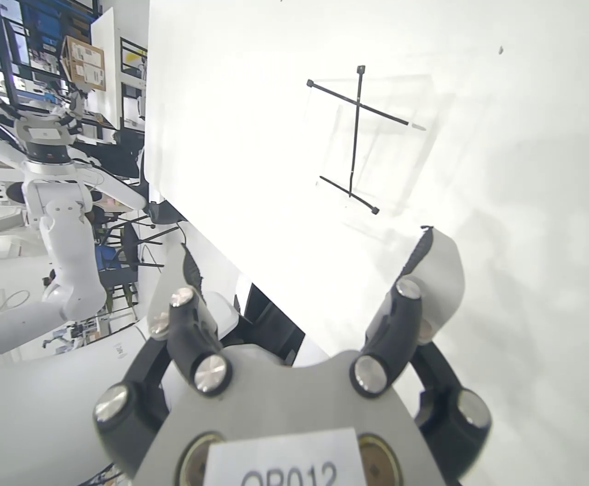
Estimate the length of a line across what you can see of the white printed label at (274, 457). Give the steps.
Actual size ≈ 3.2 cm
Edge pixels: (207, 457), (360, 457)
Size in pixels = 360 - 207 = 153 px
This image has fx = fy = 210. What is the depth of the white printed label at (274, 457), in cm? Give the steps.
Depth = focal length * actual size / size in pixels = 210 * 3.2 / 153 = 4.4 cm
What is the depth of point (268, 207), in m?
0.29
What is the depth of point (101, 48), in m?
1.26
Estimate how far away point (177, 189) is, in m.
0.52
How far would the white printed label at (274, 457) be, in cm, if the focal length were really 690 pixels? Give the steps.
Depth = focal length * actual size / size in pixels = 690 * 3.2 / 153 = 14.4 cm
